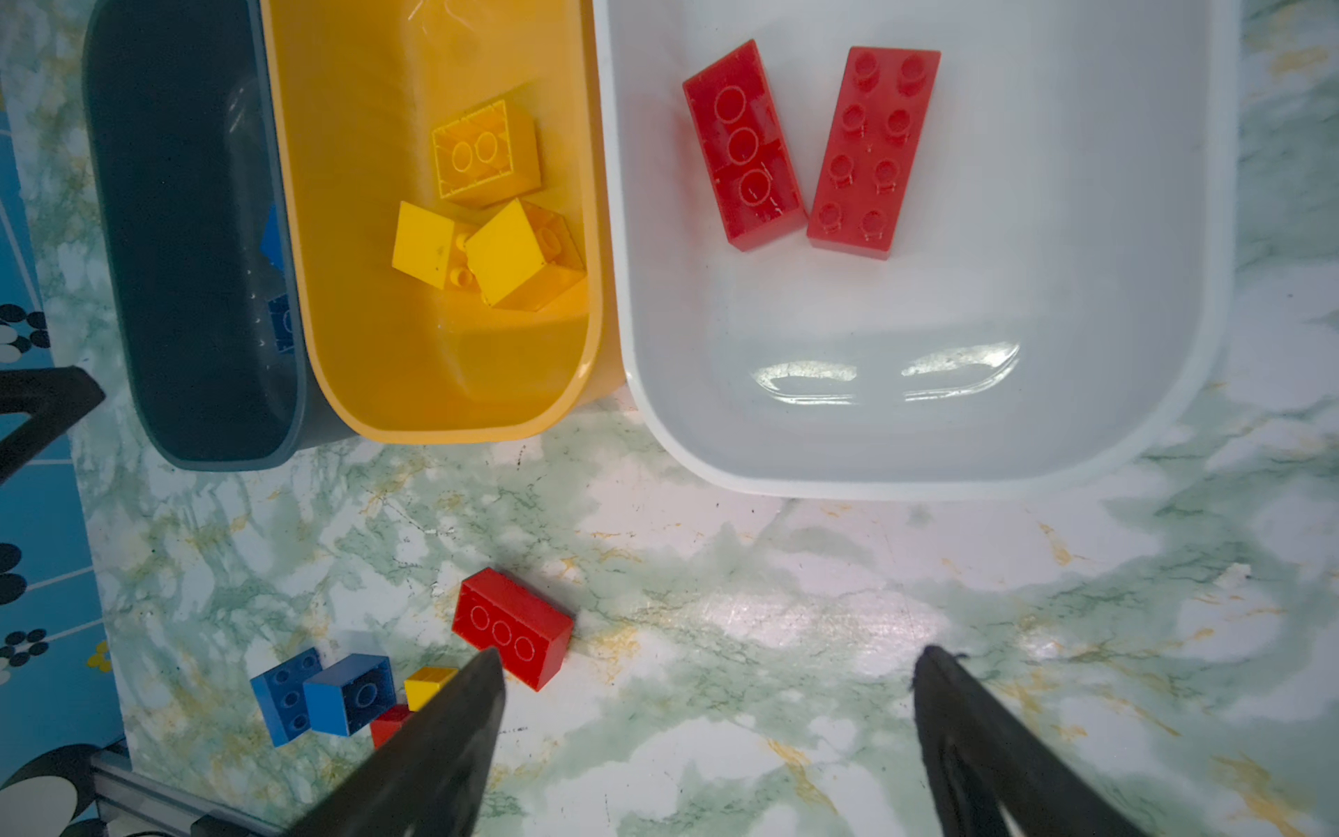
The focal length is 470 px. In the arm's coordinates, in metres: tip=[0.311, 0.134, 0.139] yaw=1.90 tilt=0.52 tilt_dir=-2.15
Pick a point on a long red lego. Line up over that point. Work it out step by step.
Long red lego: pixel (890, 77)
Spot straight below the gripper: (794, 506)
Offset right in the image ≈ 0.036 m
Offset up in the image ≈ 0.156 m
Image right, in the arm's axes = (cos(yaw), sin(yaw)) = (cos(1.90), sin(1.90)) = (-0.323, 0.946)
Image up, in the arm's axes = (-sin(yaw), cos(yaw)) = (-0.946, -0.323)
Move = offset right × image right + offset up × image up = 0.036 × (-0.323, 0.946) + 0.156 × (-0.946, -0.323) = (-0.159, -0.016) m
New position = tip + move = (0.311, 0.134) + (-0.159, -0.016) = (0.152, 0.118) m
Distance to move = √((-0.159)² + (-0.016)²) = 0.160 m
Lined up before moving (within 0.02 m)? 0.160 ≥ 0.02, so no
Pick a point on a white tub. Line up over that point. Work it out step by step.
White tub: pixel (987, 364)
Spot straight below the gripper: (794, 506)
Offset right in the image ≈ 0.074 m
Offset up in the image ≈ 0.059 m
Image right, in the arm's axes = (cos(yaw), sin(yaw)) = (cos(1.90), sin(1.90)) = (-0.323, 0.946)
Image up, in the arm's axes = (-sin(yaw), cos(yaw)) = (-0.946, -0.323)
Move = offset right × image right + offset up × image up = 0.074 × (-0.323, 0.946) + 0.059 × (-0.946, -0.323) = (-0.080, 0.051) m
New position = tip + move = (0.311, 0.134) + (-0.080, 0.051) = (0.231, 0.185) m
Distance to move = √((-0.080)² + 0.051²) = 0.095 m
Lined up before moving (within 0.02 m)? 0.095 ≥ 0.02, so no
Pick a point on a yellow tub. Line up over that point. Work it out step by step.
Yellow tub: pixel (434, 370)
Spot straight below the gripper: (794, 506)
Offset right in the image ≈ -0.203 m
Offset up in the image ≈ 0.061 m
Image right, in the arm's axes = (cos(yaw), sin(yaw)) = (cos(1.90), sin(1.90)) = (-0.323, 0.946)
Image up, in the arm's axes = (-sin(yaw), cos(yaw)) = (-0.946, -0.323)
Move = offset right × image right + offset up × image up = -0.203 × (-0.323, 0.946) + 0.061 × (-0.946, -0.323) = (0.008, -0.212) m
New position = tip + move = (0.311, 0.134) + (0.008, -0.212) = (0.319, -0.078) m
Distance to move = √(0.008² + (-0.212)²) = 0.212 m
Lined up before moving (within 0.02 m)? 0.212 ≥ 0.02, so no
